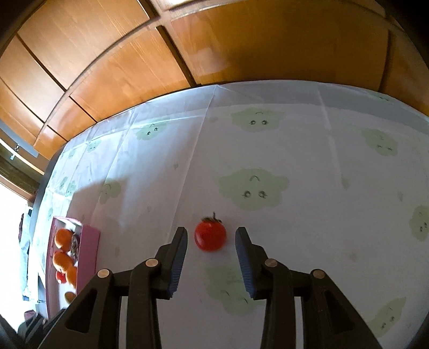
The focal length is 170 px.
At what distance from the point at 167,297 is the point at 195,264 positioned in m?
0.081

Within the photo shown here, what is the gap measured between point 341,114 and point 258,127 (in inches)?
4.84

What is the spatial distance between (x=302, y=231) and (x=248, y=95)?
0.196m

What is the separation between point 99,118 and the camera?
1.312ft

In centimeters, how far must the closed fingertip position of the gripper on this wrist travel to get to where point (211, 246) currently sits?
1.3

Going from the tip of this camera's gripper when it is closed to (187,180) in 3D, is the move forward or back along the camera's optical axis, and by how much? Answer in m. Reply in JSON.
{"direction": "forward", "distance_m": 0.053}

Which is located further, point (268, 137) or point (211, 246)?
point (268, 137)

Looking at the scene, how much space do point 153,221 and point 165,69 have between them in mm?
274

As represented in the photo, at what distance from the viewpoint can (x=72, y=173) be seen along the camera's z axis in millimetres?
318

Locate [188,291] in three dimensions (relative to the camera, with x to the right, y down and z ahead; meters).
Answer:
(-0.021, 0.096, 0.131)

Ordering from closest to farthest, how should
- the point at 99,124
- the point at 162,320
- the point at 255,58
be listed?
1. the point at 162,320
2. the point at 255,58
3. the point at 99,124

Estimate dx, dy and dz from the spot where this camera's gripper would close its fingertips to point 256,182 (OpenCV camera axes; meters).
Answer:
(0.044, -0.041, 0.027)

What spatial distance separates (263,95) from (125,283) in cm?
25.5

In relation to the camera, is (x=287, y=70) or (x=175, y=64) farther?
(x=175, y=64)

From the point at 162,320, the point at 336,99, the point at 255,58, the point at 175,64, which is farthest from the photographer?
the point at 175,64

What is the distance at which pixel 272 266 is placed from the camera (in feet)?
0.235

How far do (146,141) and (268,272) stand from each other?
0.243 metres

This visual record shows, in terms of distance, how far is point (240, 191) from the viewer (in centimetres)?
15.8

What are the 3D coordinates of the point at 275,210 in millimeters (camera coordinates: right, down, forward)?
(58, 20, 139)

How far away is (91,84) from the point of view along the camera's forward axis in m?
0.274

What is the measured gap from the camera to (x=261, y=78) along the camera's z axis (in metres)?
0.230

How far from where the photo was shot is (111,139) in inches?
11.51

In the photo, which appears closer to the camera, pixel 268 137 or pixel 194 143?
pixel 268 137

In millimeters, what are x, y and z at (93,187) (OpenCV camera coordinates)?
(-212, -1, 245)

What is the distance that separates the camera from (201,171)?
0.594 ft

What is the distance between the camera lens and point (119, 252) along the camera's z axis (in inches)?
6.69

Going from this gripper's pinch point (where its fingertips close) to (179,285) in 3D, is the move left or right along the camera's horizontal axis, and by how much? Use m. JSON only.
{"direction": "left", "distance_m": 0.031}
